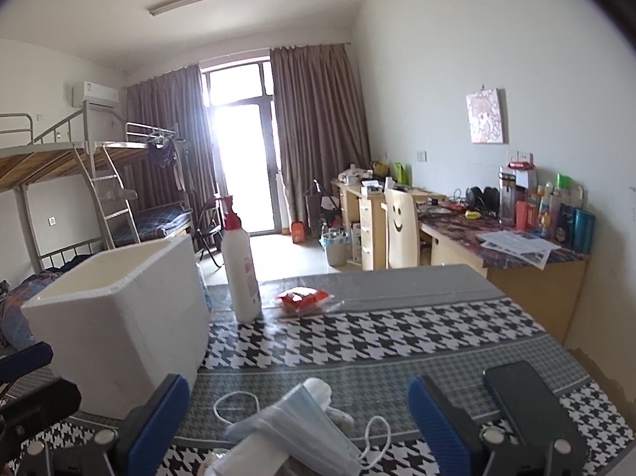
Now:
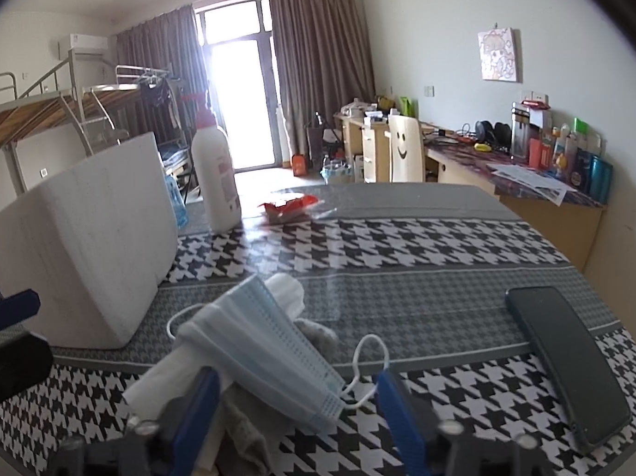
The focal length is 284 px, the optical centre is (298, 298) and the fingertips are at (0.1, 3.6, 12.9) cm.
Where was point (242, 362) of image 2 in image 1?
[298, 444]
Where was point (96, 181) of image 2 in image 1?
[155, 290]
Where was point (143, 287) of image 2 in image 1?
[188, 374]
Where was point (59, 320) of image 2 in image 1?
[118, 399]
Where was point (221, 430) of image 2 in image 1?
out of view
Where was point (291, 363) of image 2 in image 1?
[328, 442]
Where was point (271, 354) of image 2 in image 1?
[316, 437]
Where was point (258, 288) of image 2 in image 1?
[304, 394]
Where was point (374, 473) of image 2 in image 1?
out of view
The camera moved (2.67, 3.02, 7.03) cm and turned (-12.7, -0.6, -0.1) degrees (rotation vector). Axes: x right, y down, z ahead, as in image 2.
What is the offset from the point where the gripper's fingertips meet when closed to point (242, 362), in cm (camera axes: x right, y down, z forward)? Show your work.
Match in image 1: (298, 444)
Lens distortion: significant, but it mostly cancels in the depth
Corrected for the turn = (298, 444) rotated by (12.7, 0.6, 0.1) degrees = (301, 371)
Disparity in x = 301 - 242 = 59 px
Pixels from centre = 301 - 298 = 3 px
Depth = (focal length * move right - pixels from centre * move ahead) / disparity = (284 * 2.67 - 3 * 7.03) / 59 = (758.28 - 21.09) / 59 = 737.19 / 59 = 12.5 cm
Right of the camera = (x - centre x) * depth / focal length = (242 - 298) * 12.5 / 284 = -2.5 cm
Down from the camera = (y - centre y) * depth / focal length = (362 - 298) * 12.5 / 284 = 2.8 cm
Offset = (right, down, depth) - fingertips = (-2.5, 2.8, 12.5) - (0.1, 3.6, 12.9) = (-2.6, -0.8, -0.4) cm
Between the fingers? maybe
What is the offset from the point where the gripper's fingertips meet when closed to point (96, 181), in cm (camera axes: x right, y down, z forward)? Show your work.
Match in image 1: (155, 290)
Lens distortion: too large to triangulate
Estimated depth: about 17.1 cm
Right of the camera: about -16.3 cm
Down from the camera: about -9.4 cm
Offset = (right, down, depth) - fingertips = (-16.3, -9.4, 17.1) - (0.1, 3.6, 12.9) = (-16.4, -13.0, 4.2) cm
Between the fingers? no
